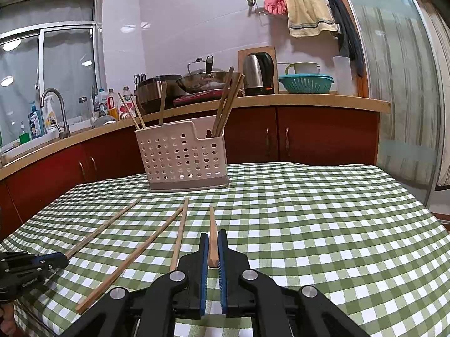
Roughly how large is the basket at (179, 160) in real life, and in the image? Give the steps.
True span: about 14.6 cm
Edge pixels: (177, 121), (188, 190)
Apparent span = sqrt((188 - 177)^2 + (190 - 121)^2) = 70 px
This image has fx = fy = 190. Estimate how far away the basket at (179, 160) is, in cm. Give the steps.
Depth = focal length * true span / apparent span = 190 * 14.6 / 70 = 39.6 cm
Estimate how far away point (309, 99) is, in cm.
50.9
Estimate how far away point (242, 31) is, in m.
0.95
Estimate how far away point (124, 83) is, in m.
1.37
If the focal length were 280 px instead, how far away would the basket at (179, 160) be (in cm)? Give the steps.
Depth = focal length * true span / apparent span = 280 * 14.6 / 70 = 58.4 cm
